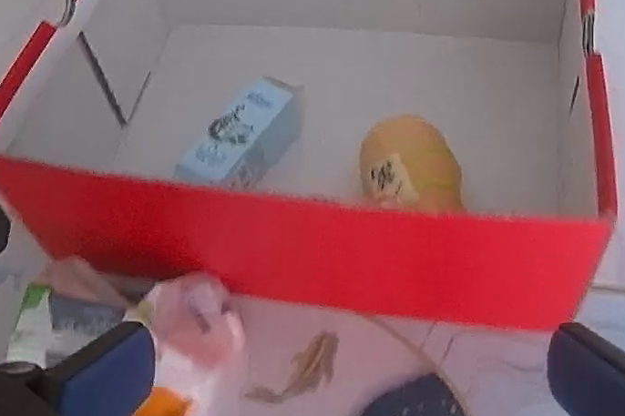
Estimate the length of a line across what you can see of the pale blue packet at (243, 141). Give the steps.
Physical size: about 4.0 cm
Opposite edges: (218, 117), (270, 166)
Size in the image = sqrt((270 - 218)^2 + (166 - 117)^2) = 71 px
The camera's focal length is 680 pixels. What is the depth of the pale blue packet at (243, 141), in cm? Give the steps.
Depth = focal length * physical size / size in the image = 680 * 4.0 / 71 = 38.3 cm
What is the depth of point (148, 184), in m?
0.26
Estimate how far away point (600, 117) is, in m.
0.27
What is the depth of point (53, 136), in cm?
34.7
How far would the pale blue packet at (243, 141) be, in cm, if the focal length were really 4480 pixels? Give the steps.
Depth = focal length * physical size / size in the image = 4480 * 4.0 / 71 = 252.4 cm
